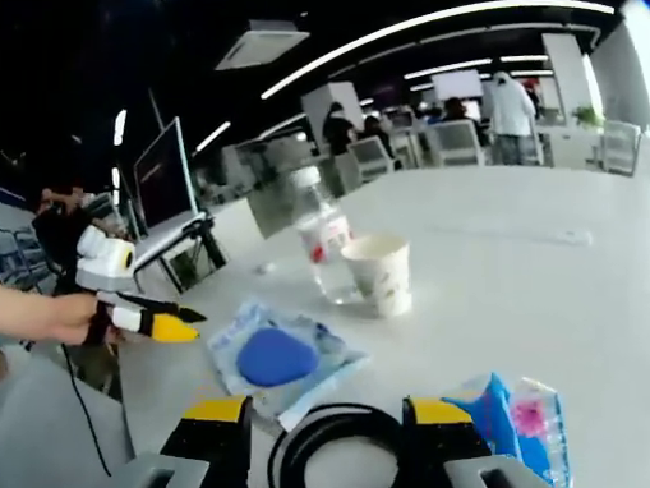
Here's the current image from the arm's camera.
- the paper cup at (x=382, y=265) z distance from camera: 26.0 centimeters
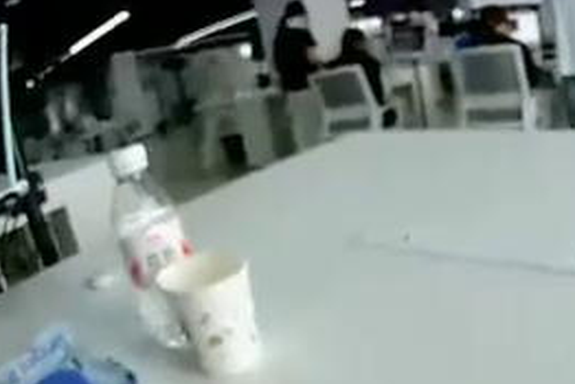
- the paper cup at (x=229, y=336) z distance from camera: 33.0 centimeters
